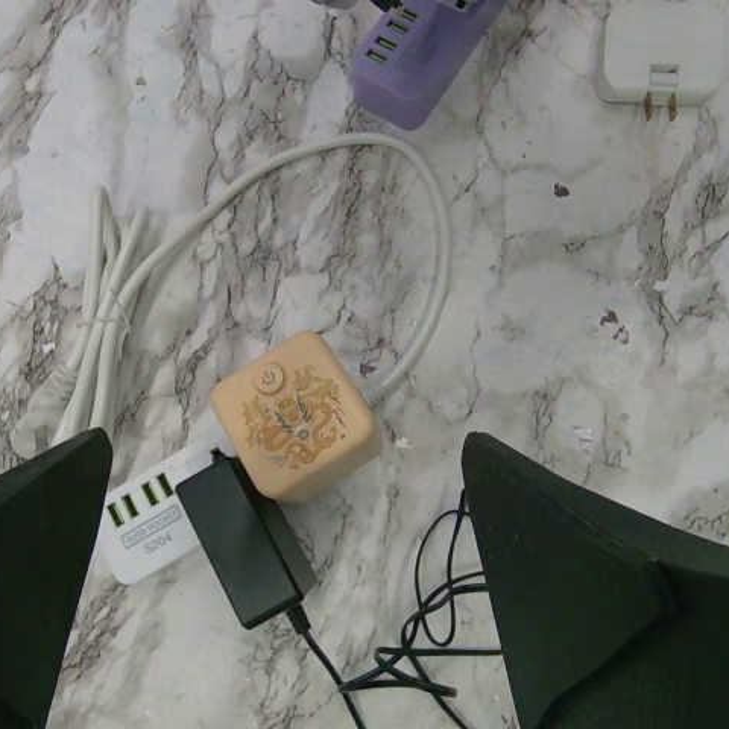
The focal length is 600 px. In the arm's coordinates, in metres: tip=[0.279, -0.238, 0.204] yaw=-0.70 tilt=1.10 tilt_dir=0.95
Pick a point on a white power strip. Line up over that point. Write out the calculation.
White power strip: pixel (146, 530)
Spot straight below the gripper: (331, 471)
Gap right in the image: about -0.103 m
Gap up in the image: about -0.027 m
Image right, in the arm's axes = (cos(yaw), sin(yaw)) = (cos(-0.70), sin(-0.70)) = (0.765, -0.644)
Image up, in the arm's axes = (-sin(yaw), cos(yaw)) = (0.644, 0.765)
Move = gap right * image right + gap up * image up = -0.103 * (0.765, -0.644) + (-0.027) * (0.644, 0.765) = (-0.096, 0.046) m
New position = tip + move = (0.279, -0.238) + (-0.096, 0.046) = (0.183, -0.192) m
Distance to move = sqrt((-0.096)^2 + 0.046^2) = 0.106 m
Lined up already (within 0.02 m)? 0.106 >= 0.02, so no
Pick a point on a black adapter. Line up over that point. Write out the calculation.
Black adapter: pixel (251, 545)
Spot straight below the gripper: (331, 471)
Gap right in the image: about -0.037 m
Gap up in the image: about -0.031 m
Image right, in the arm's axes = (cos(yaw), sin(yaw)) = (cos(-0.70), sin(-0.70)) = (0.765, -0.644)
Image up, in the arm's axes = (-sin(yaw), cos(yaw)) = (0.644, 0.765)
Move = gap right * image right + gap up * image up = -0.037 * (0.765, -0.644) + (-0.031) * (0.644, 0.765) = (-0.048, 0.000) m
New position = tip + move = (0.279, -0.238) + (-0.048, 0.000) = (0.231, -0.238) m
Distance to move = sqrt((-0.048)^2 + 0.000^2) = 0.048 m
Lined up already (within 0.02 m)? 0.048 >= 0.02, so no
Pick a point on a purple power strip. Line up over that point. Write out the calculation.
Purple power strip: pixel (416, 49)
Spot straight below the gripper: (331, 471)
Gap right in the image: about 0.046 m
Gap up in the image: about 0.239 m
Image right, in the arm's axes = (cos(yaw), sin(yaw)) = (cos(-0.70), sin(-0.70)) = (0.765, -0.644)
Image up, in the arm's axes = (-sin(yaw), cos(yaw)) = (0.644, 0.765)
Move = gap right * image right + gap up * image up = 0.046 * (0.765, -0.644) + 0.239 * (0.644, 0.765) = (0.189, 0.153) m
New position = tip + move = (0.279, -0.238) + (0.189, 0.153) = (0.468, -0.085) m
Distance to move = sqrt(0.189^2 + 0.153^2) = 0.243 m
Lined up already (within 0.02 m)? 0.243 >= 0.02, so no
